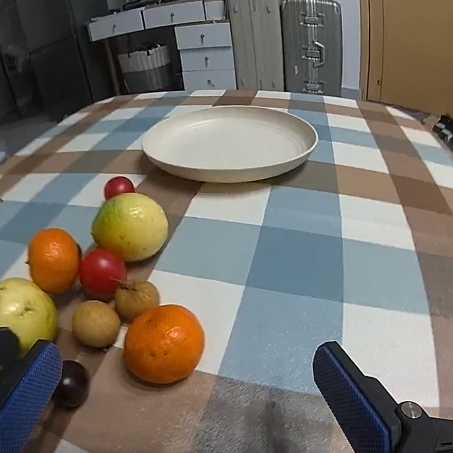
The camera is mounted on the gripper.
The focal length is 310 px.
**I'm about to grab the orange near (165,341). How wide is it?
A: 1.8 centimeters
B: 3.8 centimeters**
B

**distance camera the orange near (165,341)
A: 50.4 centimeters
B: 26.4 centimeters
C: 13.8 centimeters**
C

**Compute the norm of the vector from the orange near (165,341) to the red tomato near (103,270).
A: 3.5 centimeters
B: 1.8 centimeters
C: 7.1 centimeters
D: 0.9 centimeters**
C

